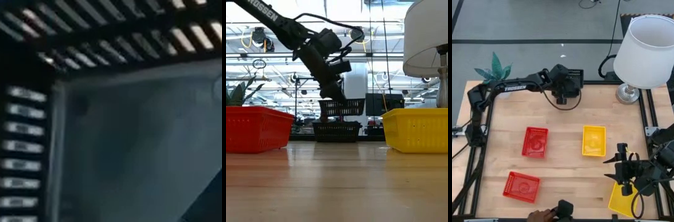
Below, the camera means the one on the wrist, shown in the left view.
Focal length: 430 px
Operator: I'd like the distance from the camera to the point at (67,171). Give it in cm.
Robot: 18.0 centimeters
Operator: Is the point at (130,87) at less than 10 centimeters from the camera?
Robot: no
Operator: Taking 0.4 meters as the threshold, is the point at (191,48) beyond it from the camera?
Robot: no
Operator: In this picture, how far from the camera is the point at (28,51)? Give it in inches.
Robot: 6.9 inches
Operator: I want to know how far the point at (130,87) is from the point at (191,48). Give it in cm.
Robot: 3.2 centimeters
